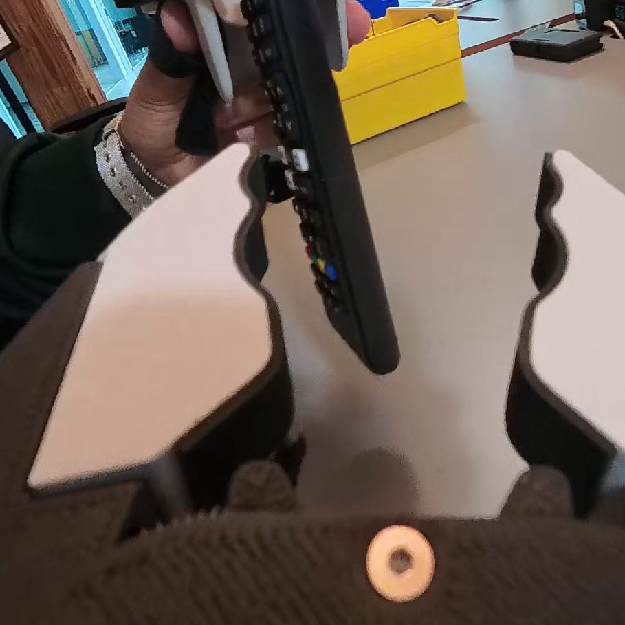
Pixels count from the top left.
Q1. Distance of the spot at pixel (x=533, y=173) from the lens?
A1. ~38.6 centimeters.

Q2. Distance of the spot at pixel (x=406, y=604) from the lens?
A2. ~5.5 centimeters.

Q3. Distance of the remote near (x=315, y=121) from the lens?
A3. ~17.4 centimeters.

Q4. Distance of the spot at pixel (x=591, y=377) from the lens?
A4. ~7.2 centimeters.

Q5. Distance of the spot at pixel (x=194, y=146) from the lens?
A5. ~23.0 centimeters.

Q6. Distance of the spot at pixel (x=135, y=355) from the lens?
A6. ~8.3 centimeters.

